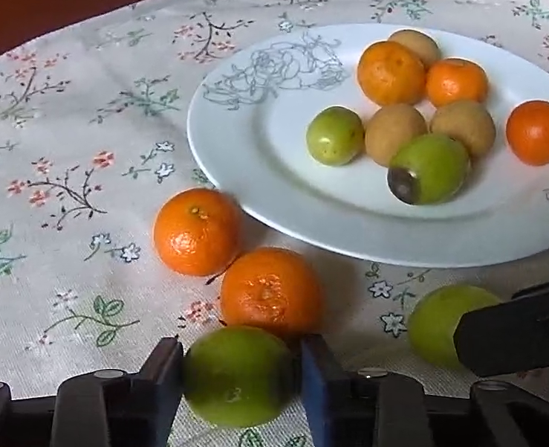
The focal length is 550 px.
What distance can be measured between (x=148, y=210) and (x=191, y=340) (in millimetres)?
69

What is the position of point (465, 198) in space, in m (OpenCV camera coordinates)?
(0.080, -0.010, 0.221)

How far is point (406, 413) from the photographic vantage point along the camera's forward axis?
3.58 inches

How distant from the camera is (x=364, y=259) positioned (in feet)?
0.605

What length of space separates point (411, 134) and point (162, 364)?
14.6 cm

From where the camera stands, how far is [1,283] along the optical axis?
20.2 cm

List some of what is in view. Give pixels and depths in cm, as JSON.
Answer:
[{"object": "white plate", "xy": [527, 224], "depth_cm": 19.9}, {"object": "green fruit", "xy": [238, 376], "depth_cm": 14.3}]

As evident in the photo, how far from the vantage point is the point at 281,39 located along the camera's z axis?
1.034 feet

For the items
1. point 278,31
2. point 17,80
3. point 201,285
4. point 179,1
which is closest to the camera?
point 201,285

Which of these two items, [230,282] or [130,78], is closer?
[230,282]

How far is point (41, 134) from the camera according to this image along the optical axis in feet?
0.902

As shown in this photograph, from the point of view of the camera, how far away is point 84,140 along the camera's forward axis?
10.55 inches

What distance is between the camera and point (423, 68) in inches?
10.38

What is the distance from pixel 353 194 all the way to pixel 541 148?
89 mm

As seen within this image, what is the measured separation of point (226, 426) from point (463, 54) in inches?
10.14

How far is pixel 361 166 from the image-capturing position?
0.783 feet

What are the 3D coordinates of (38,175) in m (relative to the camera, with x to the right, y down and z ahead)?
(-0.114, -0.023, 0.251)

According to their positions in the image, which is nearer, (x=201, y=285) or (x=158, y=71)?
(x=201, y=285)
